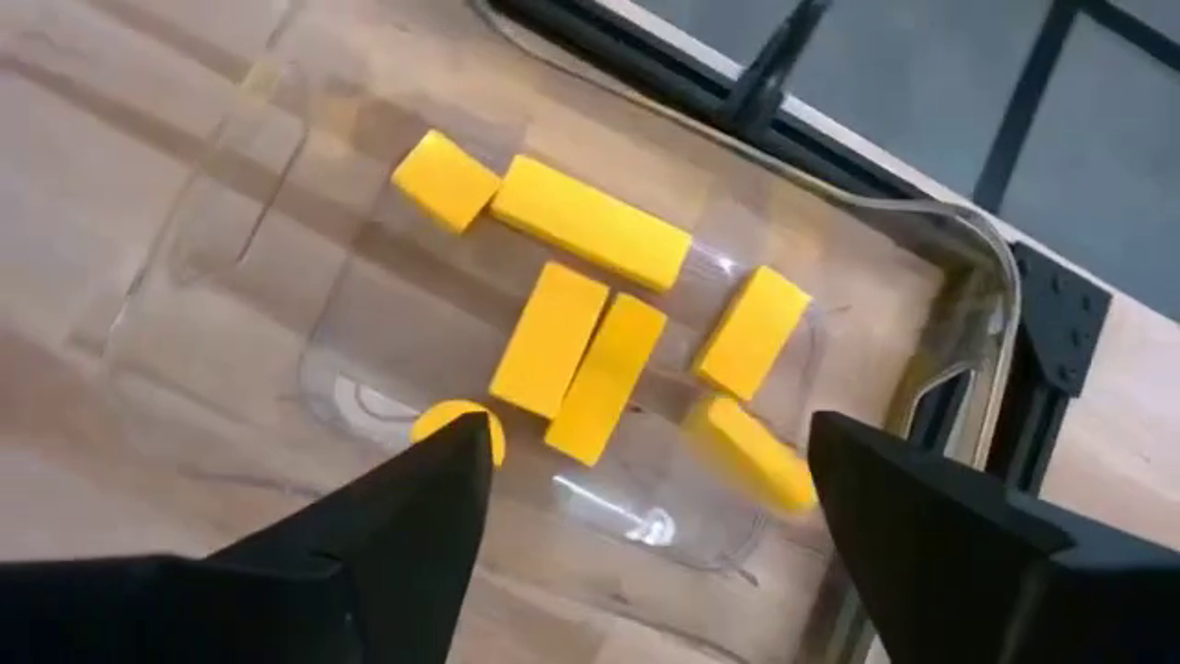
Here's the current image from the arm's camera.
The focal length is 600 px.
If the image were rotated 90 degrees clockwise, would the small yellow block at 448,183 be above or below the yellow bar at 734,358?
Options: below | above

above

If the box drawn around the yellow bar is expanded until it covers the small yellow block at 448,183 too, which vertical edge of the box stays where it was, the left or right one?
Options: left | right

right

